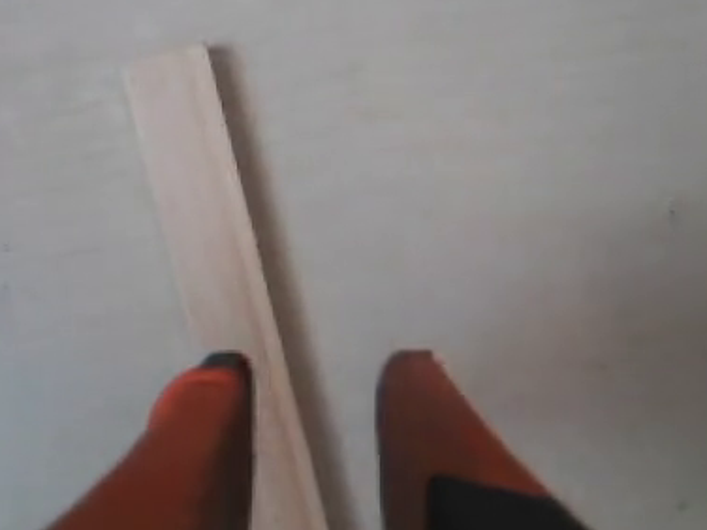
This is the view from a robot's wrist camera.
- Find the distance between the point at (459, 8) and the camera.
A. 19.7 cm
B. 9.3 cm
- A.
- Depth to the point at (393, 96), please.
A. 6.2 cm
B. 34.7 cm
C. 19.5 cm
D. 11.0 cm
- C.
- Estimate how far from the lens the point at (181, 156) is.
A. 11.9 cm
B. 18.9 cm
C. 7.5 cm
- B.
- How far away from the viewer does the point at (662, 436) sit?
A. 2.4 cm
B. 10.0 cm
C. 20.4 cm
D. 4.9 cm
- C.
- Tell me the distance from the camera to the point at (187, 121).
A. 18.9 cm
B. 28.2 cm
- A.
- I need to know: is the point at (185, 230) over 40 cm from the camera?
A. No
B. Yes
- A.
